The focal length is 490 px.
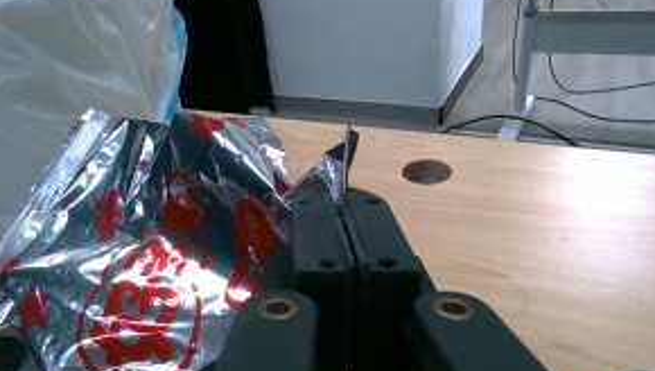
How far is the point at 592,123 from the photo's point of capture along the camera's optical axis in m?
1.800

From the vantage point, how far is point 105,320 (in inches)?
4.16

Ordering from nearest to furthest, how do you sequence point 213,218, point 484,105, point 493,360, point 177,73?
point 493,360 → point 213,218 → point 177,73 → point 484,105

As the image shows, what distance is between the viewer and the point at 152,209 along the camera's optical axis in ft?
0.435

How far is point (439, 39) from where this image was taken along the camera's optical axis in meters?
1.776

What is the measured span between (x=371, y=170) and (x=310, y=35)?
1.523m

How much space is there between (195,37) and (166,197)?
174.0cm

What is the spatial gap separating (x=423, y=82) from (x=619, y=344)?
1.654 m

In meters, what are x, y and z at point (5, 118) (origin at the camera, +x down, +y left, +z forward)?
(-0.034, 0.164, 0.239)

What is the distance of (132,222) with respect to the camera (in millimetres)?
130

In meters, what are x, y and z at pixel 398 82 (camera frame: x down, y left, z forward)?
(-0.393, -0.269, 1.920)

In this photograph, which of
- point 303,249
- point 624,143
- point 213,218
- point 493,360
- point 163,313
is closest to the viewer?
point 493,360

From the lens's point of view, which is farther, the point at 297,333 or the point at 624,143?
the point at 624,143

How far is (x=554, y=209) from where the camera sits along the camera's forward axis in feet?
1.427

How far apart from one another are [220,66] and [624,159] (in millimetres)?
1526

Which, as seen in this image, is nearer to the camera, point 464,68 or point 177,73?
point 177,73

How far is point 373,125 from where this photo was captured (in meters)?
2.029

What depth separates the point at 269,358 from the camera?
60mm

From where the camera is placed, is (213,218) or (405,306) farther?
(213,218)

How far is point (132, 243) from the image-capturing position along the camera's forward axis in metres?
0.125

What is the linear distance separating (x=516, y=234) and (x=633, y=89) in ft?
6.289

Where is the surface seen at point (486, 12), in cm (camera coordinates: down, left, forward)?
(-104.5, -95.8, 307.3)

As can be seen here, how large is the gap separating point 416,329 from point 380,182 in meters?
0.432
